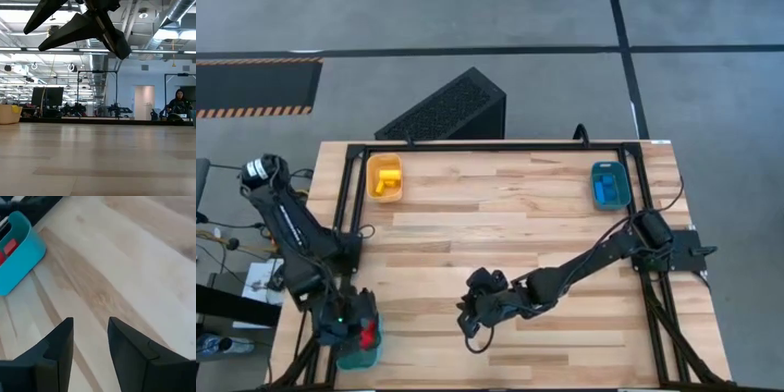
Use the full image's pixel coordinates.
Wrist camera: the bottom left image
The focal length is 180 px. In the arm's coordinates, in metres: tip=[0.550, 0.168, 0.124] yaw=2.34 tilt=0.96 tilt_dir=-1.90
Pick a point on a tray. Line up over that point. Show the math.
Tray: at (10, 256)
Spot straight below the gripper: (140, 351)
Gap right in the picture ≈ -0.167 m
Gap up in the picture ≈ 0.154 m
Picture right, in the arm's axes = (cos(yaw), sin(yaw)) = (cos(2.34), sin(2.34)) = (-0.696, 0.718)
Picture up, in the arm's axes = (-sin(yaw), cos(yaw)) = (-0.718, -0.696)
Move = gap right × picture right + gap up × picture up = -0.167 × (-0.696, 0.718) + 0.154 × (-0.718, -0.696) = (0.006, -0.227) m
New position = tip + move = (0.550, 0.168) + (0.006, -0.227) = (0.556, -0.059) m
Distance to move = √(0.006² + (-0.227)²) = 0.227 m
Lined up to begin with (within 0.02 m)? 0.227 ≥ 0.02, so no
